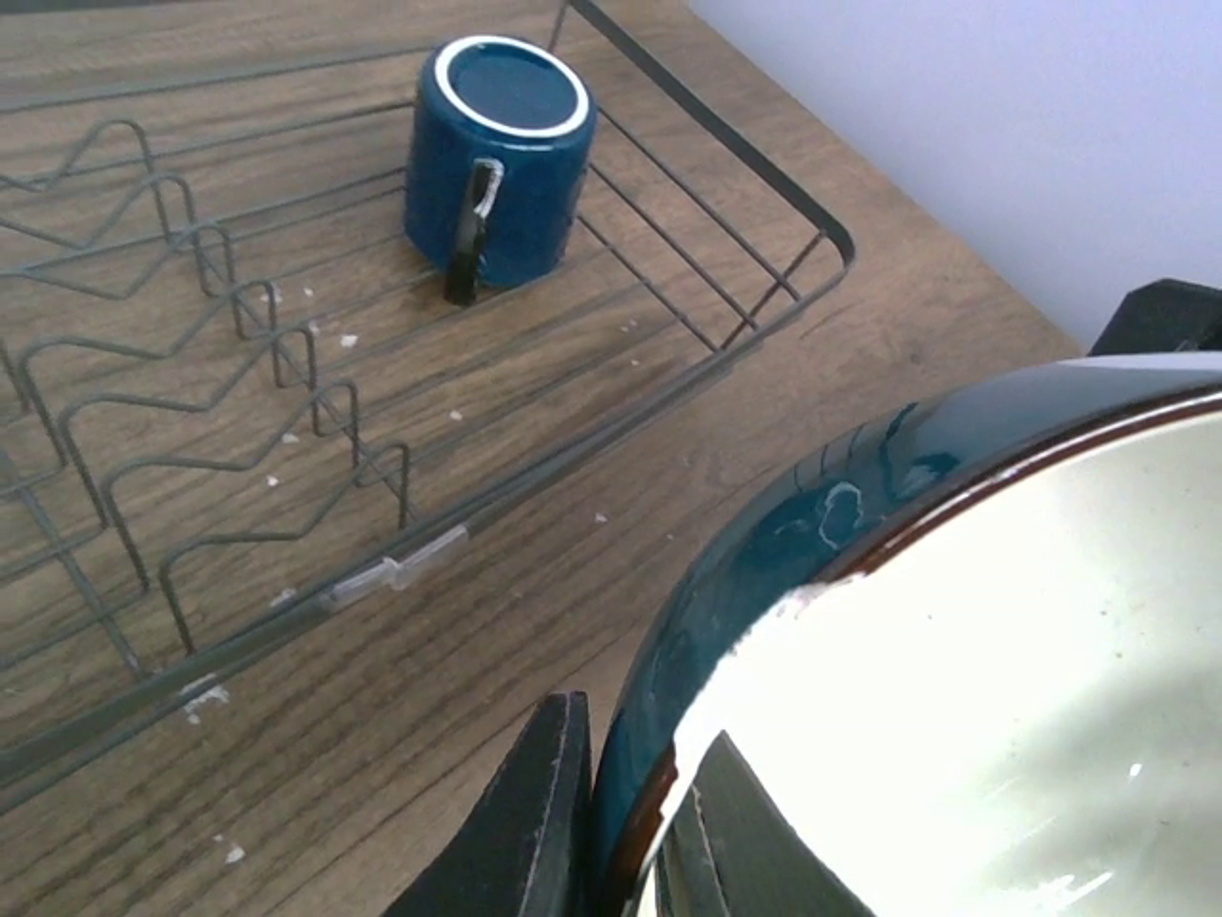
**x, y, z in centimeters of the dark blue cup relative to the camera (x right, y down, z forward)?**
[-5.0, -15.6, 33.2]

